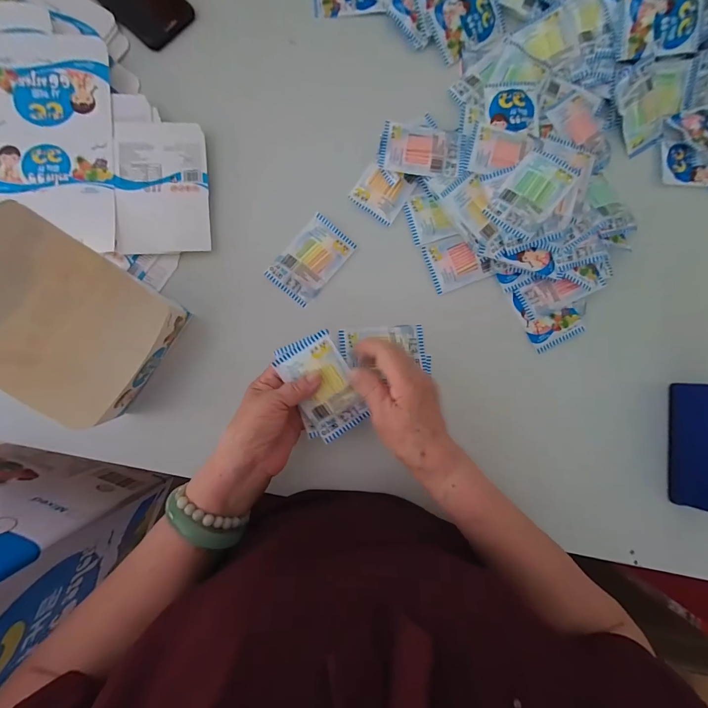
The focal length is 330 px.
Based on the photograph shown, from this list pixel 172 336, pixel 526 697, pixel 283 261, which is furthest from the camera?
pixel 283 261

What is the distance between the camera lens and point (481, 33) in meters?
0.439

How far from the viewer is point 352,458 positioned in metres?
0.400

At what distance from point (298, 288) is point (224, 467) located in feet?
0.718

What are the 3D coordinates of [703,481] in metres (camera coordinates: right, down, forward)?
(0.407, 0.148, 0.388)

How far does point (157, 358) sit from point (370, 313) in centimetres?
26.7

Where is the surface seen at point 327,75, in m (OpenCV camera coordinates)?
(-0.035, -0.363, 0.436)

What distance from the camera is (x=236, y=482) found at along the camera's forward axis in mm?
298

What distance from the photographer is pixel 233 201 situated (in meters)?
0.414

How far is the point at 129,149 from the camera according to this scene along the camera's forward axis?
15.42 inches

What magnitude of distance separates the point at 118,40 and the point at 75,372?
414mm

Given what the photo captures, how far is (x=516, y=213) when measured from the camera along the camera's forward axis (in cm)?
38.9

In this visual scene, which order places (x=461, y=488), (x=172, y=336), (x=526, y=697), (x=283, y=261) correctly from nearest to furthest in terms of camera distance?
(x=526, y=697) < (x=461, y=488) < (x=172, y=336) < (x=283, y=261)

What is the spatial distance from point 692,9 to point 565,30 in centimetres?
13.6

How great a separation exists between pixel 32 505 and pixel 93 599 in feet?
0.694

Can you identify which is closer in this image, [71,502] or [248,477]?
[248,477]

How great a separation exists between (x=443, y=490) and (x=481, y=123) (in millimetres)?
428

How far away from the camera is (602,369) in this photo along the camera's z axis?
43.1 cm

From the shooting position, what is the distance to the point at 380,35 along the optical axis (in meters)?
0.436

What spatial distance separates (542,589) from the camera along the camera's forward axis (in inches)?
10.93

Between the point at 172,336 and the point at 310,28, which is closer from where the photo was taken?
the point at 172,336

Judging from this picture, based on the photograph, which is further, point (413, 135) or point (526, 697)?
point (413, 135)

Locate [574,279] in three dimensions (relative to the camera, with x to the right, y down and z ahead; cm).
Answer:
(26.6, -9.0, 40.2)
